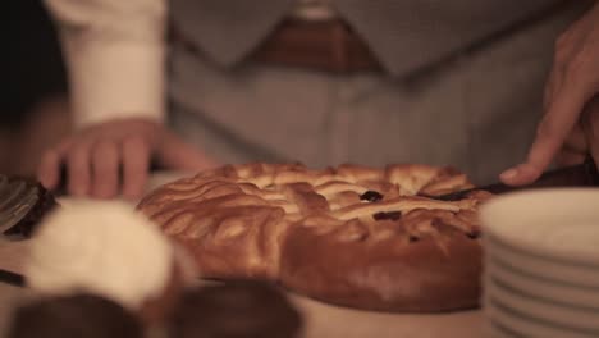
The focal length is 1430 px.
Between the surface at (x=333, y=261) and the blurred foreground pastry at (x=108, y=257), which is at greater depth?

surface at (x=333, y=261)

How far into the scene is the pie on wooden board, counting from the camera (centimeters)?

107.4

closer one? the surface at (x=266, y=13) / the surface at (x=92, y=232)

surface at (x=92, y=232)

